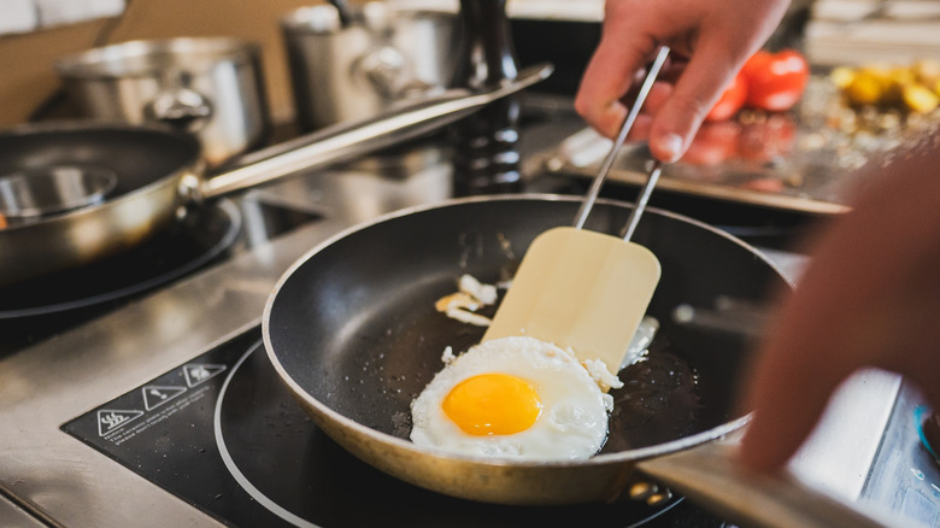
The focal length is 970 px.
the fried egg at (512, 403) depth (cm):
48.5
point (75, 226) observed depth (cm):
56.0
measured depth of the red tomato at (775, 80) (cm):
82.6
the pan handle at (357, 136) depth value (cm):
59.7
